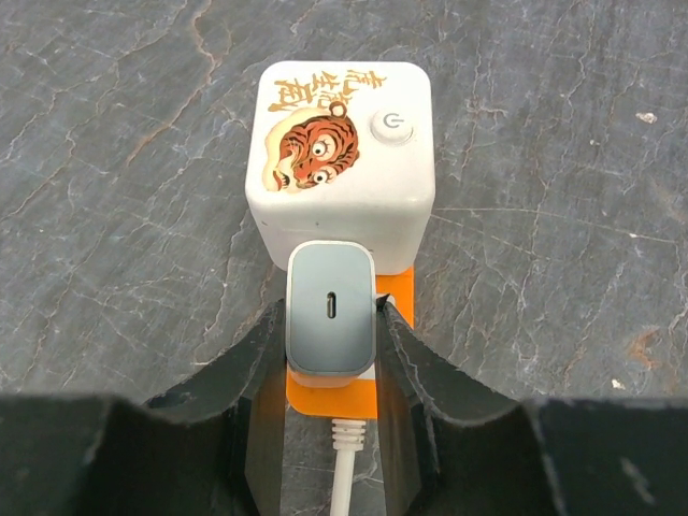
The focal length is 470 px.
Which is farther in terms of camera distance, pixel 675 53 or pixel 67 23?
pixel 67 23

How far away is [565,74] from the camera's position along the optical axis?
25.9 cm

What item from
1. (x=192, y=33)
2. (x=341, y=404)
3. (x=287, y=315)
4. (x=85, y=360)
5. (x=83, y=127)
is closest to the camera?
(x=287, y=315)

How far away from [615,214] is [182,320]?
0.217m

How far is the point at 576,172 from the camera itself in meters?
0.238

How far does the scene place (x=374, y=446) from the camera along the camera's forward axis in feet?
0.645

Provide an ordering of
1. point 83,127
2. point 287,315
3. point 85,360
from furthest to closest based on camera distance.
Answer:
point 83,127, point 85,360, point 287,315

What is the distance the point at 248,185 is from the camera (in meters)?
0.137

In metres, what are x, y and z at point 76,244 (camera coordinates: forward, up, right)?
(0.232, 0.007, -0.135)

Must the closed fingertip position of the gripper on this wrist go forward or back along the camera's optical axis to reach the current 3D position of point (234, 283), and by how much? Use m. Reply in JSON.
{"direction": "forward", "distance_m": 0.073}

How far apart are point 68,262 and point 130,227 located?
0.035 metres

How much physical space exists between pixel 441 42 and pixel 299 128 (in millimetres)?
169

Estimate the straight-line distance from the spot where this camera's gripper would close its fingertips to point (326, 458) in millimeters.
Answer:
81

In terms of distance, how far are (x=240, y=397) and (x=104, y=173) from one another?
0.214 meters

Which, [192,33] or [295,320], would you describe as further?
[192,33]

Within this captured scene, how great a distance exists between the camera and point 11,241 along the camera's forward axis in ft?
0.768

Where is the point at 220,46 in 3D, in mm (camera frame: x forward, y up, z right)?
(273, 125, -73)

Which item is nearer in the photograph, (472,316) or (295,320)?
(295,320)

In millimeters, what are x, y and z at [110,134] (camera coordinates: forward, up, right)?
(254, 68, -129)

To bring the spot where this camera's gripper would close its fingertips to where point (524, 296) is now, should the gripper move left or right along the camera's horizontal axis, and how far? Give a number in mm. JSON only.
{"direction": "right", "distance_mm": 87}

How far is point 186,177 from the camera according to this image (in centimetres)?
24.3

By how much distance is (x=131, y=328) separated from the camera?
21.7 centimetres

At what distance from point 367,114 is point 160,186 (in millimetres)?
144

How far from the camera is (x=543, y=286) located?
218 mm

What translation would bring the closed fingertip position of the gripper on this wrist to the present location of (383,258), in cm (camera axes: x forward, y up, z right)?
(1.4, 1.7, 1.7)

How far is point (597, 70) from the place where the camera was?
260 mm

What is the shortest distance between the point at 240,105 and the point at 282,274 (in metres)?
0.103
